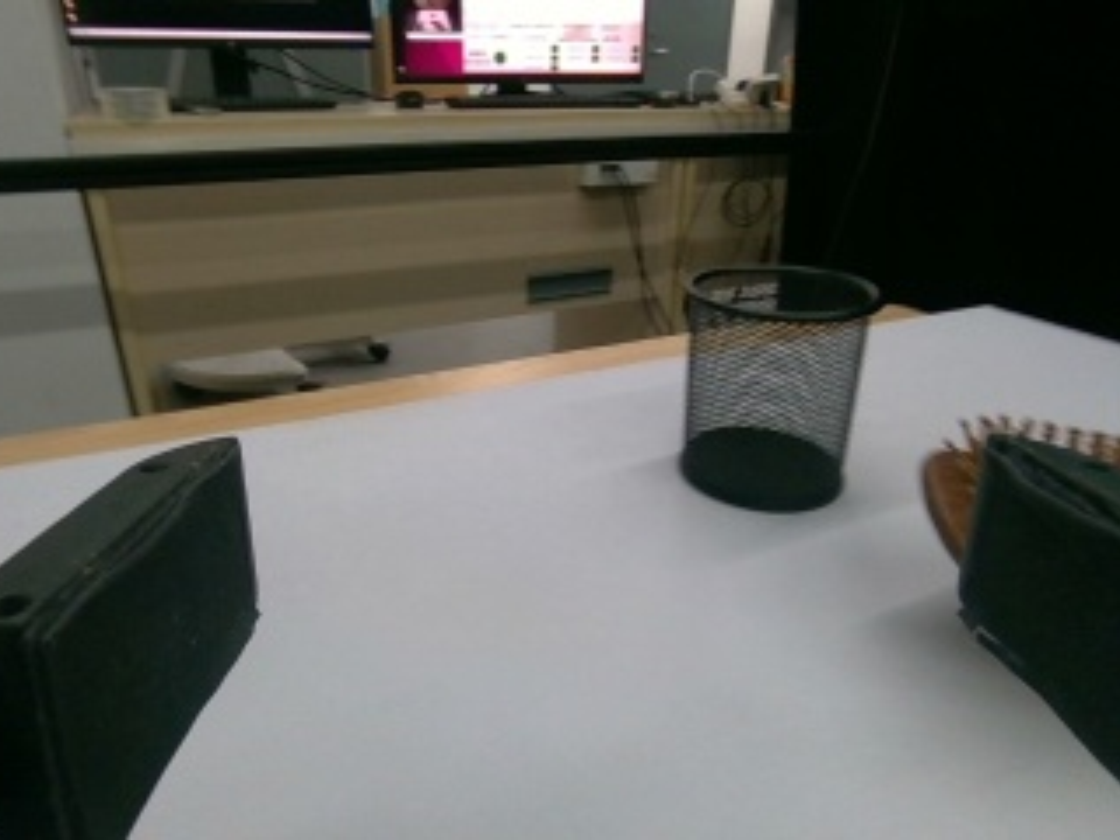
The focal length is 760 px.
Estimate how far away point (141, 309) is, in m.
1.35
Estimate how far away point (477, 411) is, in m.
0.47
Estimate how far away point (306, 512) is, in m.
0.36
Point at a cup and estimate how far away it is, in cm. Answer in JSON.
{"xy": [775, 316], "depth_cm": 32.0}
